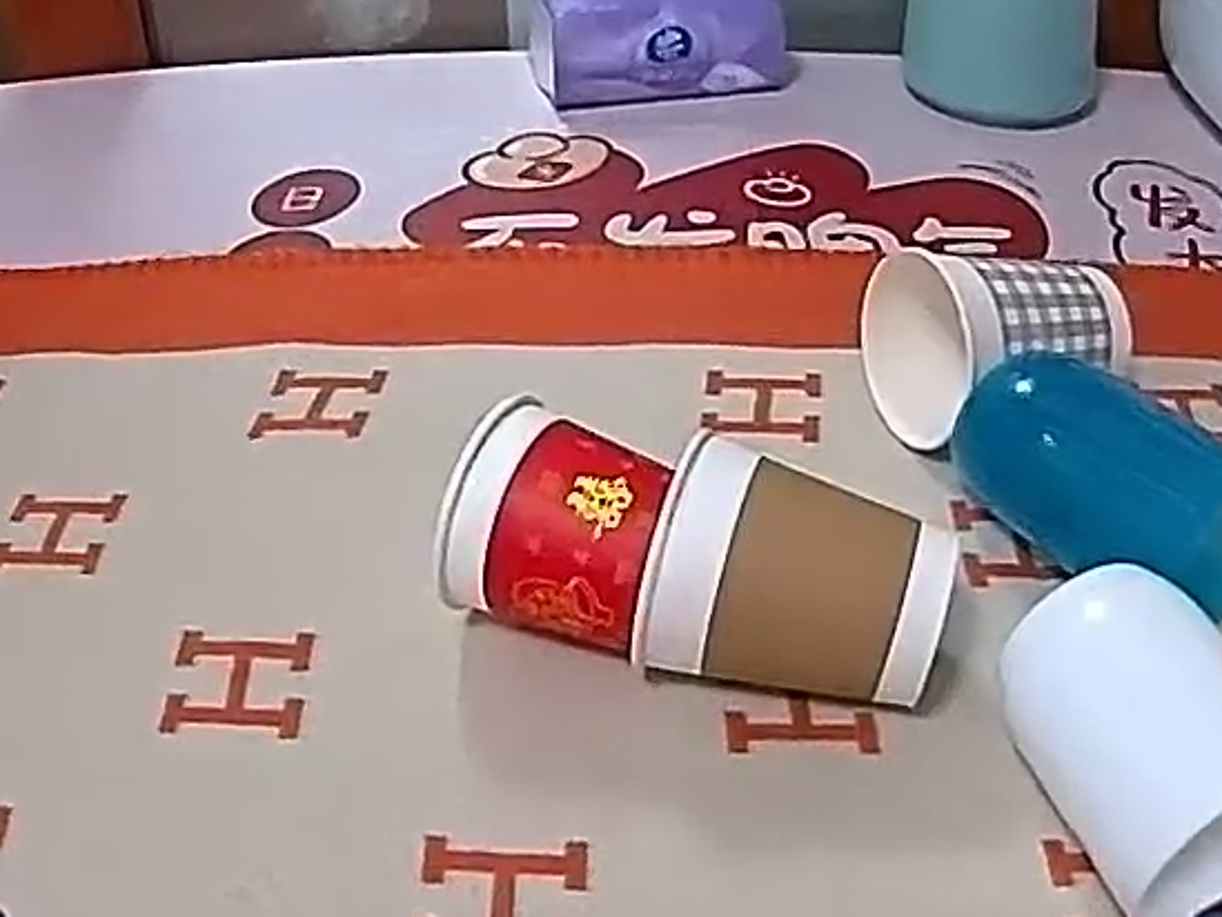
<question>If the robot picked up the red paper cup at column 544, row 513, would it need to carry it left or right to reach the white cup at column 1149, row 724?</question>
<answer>Right</answer>
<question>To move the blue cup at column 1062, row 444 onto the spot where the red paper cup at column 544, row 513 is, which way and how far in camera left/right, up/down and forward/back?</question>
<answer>Left 6.5 in / down 0.9 in / back 1.2 in</answer>
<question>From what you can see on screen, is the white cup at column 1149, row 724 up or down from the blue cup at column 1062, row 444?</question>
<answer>Down</answer>
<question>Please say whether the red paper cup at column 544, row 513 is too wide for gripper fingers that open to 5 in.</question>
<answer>No</answer>
